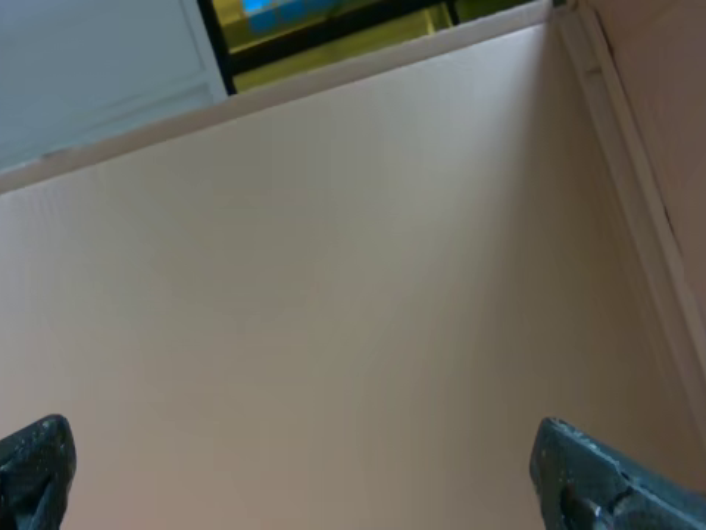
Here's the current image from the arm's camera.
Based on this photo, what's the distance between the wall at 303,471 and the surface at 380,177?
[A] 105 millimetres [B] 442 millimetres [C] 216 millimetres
[B] 442 millimetres
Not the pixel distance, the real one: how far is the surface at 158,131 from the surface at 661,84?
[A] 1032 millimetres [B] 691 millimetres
[B] 691 millimetres
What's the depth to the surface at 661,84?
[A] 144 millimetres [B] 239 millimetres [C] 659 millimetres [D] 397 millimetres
[C] 659 millimetres
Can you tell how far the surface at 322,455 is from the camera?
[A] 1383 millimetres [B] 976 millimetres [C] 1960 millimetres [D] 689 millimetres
[D] 689 millimetres
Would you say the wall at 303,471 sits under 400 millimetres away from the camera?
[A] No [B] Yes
[A] No
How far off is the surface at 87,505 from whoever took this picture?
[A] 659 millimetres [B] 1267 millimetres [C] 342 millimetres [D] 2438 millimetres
[A] 659 millimetres
